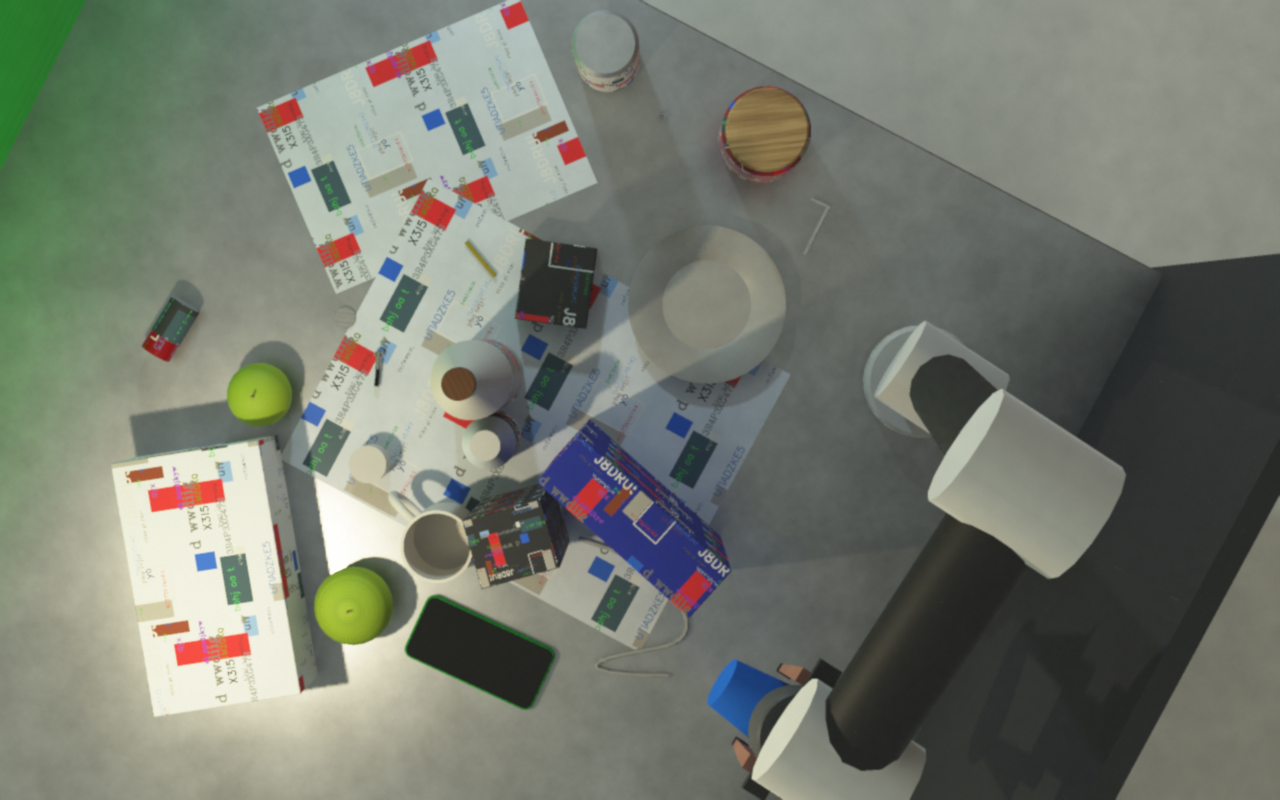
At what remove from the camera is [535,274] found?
76.98 inches

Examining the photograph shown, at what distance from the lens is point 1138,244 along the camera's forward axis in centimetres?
261.5

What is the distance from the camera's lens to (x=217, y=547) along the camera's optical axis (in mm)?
1898

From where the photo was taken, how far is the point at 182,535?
1.898 metres

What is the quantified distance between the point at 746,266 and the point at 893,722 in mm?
739

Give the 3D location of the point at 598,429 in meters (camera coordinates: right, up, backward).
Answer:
(-0.043, -0.030, -1.957)

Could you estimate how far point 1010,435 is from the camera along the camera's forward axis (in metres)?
1.220

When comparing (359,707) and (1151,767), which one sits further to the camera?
(1151,767)

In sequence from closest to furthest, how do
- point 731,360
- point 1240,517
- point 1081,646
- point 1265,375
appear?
point 1240,517 < point 1265,375 < point 1081,646 < point 731,360

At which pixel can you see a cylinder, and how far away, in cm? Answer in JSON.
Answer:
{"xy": [369, 463], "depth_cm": 196.2}

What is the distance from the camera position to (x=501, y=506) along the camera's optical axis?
182.0 centimetres

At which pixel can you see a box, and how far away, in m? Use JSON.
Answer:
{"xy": [215, 575], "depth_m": 1.900}

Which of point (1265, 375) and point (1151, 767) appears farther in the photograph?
point (1151, 767)

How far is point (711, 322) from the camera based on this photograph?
198.1cm

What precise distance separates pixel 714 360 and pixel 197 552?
1.837ft

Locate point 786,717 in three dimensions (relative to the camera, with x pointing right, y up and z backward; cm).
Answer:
(11.0, -23.8, -142.2)

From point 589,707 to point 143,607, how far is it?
470 millimetres

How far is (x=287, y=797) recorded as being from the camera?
6.592 ft

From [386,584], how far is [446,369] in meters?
0.308
